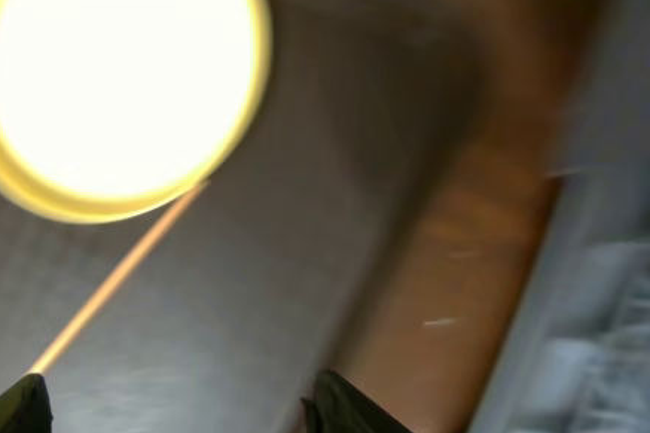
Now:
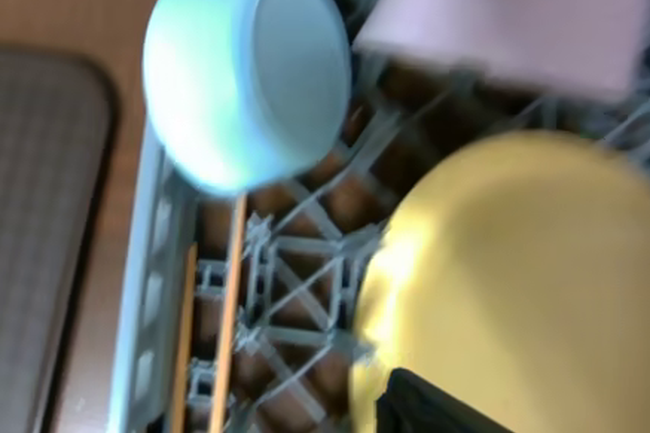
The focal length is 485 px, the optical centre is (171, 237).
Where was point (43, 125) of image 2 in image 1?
[367, 83]
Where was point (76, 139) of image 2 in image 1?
[410, 112]
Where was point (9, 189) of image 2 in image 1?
[301, 157]
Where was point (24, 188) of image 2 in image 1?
[322, 160]
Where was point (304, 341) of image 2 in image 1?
out of view
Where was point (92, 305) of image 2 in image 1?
[384, 330]
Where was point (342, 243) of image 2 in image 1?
out of view
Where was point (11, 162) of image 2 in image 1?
[309, 123]
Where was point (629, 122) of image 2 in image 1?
out of view
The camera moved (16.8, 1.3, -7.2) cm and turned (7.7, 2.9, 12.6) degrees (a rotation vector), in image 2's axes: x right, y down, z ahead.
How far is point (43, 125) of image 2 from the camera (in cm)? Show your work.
Same point in image 1: (367, 83)
Lens distortion: small
With the camera's turn undone = (367, 83) rotated by (-7.7, -2.9, -12.6) degrees = (303, 120)
Disparity in x = 303 - 43 = 260 px
Pixels from centre = 303 - 171 = 132 px
Depth = (focal length * move right - pixels from centre * move ahead) / disparity = (485 * 16.8 - 132 * (-7.2)) / 260 = (8148 - (-950.4)) / 260 = 9098.4 / 260 = 35.0 cm
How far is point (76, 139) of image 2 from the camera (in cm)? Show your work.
Same point in image 1: (410, 112)
Lens distortion: small
With the camera's turn undone = (410, 112) rotated by (-7.7, -2.9, -12.6) degrees = (349, 138)
Disparity in x = 349 - 76 = 273 px
Pixels from centre = 349 - 171 = 178 px
Depth = (focal length * move right - pixels from centre * move ahead) / disparity = (485 * 16.8 - 178 * (-7.2)) / 273 = (8148 - (-1281.6)) / 273 = 9429.6 / 273 = 34.5 cm
